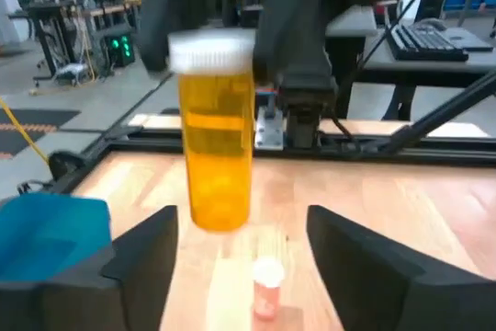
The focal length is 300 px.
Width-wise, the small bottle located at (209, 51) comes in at 21 millimeters.
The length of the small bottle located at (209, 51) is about 62 millimeters.
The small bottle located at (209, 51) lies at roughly 74 millimeters from the camera.
